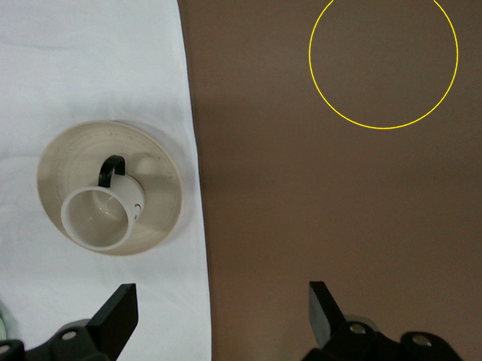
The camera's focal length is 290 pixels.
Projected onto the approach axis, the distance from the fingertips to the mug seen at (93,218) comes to 31.0 cm.
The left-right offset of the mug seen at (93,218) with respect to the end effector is 23.0 cm left.
